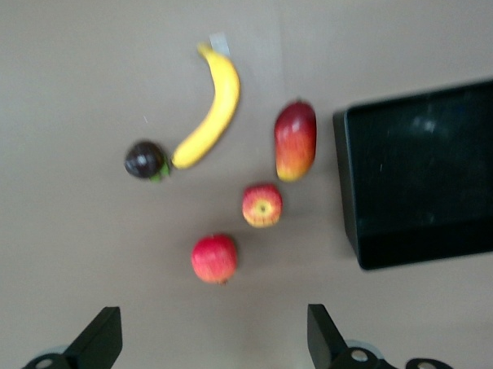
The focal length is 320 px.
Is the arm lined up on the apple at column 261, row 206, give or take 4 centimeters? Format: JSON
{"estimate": false}
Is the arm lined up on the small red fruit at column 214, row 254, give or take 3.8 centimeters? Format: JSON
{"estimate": false}
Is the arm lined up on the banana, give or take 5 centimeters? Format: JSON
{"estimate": false}
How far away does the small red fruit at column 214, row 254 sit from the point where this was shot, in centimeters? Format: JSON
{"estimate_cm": 50.3}
